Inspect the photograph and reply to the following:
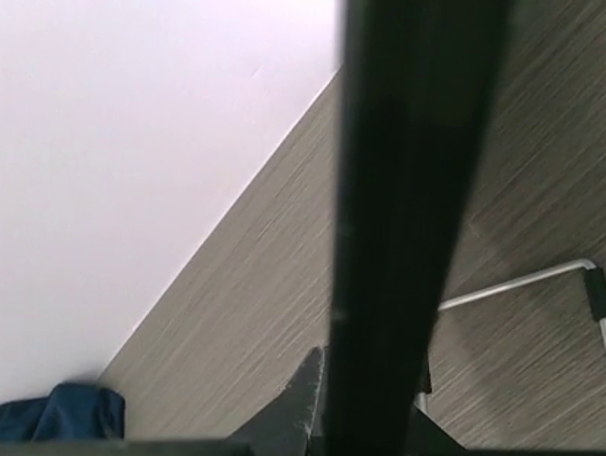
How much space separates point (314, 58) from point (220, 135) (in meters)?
0.126

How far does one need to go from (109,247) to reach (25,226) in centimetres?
8.4

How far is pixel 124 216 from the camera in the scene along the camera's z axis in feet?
1.937

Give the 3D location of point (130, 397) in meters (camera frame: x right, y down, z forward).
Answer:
(-0.182, 0.180, 0.626)

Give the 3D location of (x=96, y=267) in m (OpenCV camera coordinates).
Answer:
(-0.219, 0.043, 0.639)

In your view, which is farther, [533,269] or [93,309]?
[93,309]

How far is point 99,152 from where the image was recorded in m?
0.520

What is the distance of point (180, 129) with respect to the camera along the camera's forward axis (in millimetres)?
526

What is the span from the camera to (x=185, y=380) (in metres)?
0.550

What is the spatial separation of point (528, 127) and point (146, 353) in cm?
45.5

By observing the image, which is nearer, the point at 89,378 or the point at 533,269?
the point at 533,269

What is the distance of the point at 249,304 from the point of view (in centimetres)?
48.7

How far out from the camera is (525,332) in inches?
11.74

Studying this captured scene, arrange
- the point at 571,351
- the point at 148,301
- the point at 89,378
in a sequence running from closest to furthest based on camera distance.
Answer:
the point at 571,351, the point at 148,301, the point at 89,378

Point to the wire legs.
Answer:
[605, 334]

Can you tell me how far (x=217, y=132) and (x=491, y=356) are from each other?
0.334 meters

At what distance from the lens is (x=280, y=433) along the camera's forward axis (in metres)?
0.066

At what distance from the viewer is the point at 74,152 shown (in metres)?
0.511
